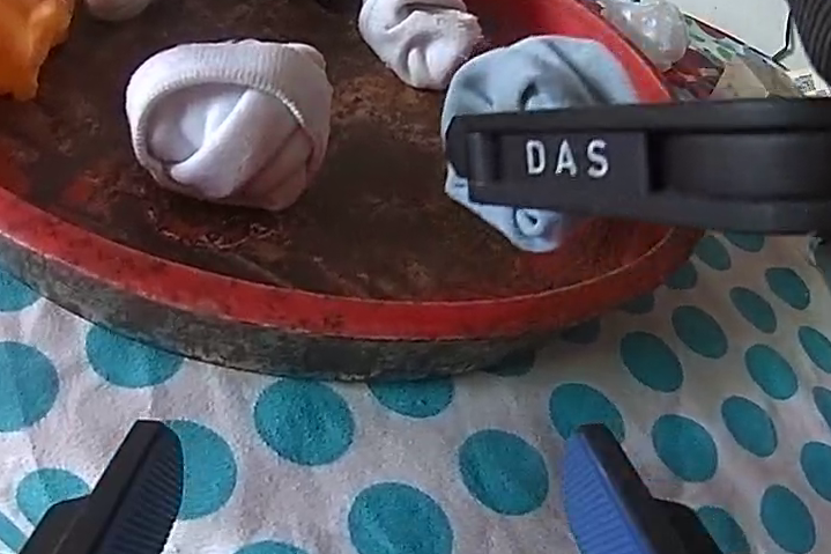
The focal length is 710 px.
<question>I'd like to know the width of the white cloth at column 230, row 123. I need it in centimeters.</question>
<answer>5.7 centimeters</answer>
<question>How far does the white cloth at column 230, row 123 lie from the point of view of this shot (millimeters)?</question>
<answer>187 millimeters</answer>
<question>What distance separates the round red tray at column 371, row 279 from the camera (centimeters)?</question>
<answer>20.9 centimeters</answer>
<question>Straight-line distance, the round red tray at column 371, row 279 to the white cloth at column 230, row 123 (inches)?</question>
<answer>2.4 inches</answer>
